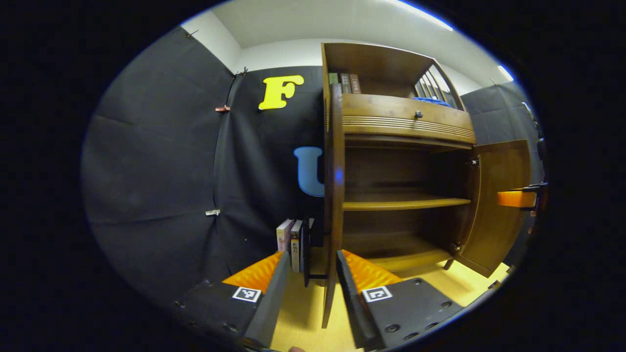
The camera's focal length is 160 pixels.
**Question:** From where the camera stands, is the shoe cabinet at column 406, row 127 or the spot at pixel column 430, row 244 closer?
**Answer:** the shoe cabinet at column 406, row 127

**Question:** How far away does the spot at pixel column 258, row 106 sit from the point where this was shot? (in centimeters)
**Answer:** 86.2 centimeters

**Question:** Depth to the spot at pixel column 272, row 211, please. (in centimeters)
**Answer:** 90.3 centimeters

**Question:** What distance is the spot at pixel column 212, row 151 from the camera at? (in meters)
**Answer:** 0.787 meters

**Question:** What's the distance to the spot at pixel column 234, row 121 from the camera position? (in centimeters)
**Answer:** 86.0 centimeters

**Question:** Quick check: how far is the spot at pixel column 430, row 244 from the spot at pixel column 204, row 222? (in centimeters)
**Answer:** 120.9 centimeters

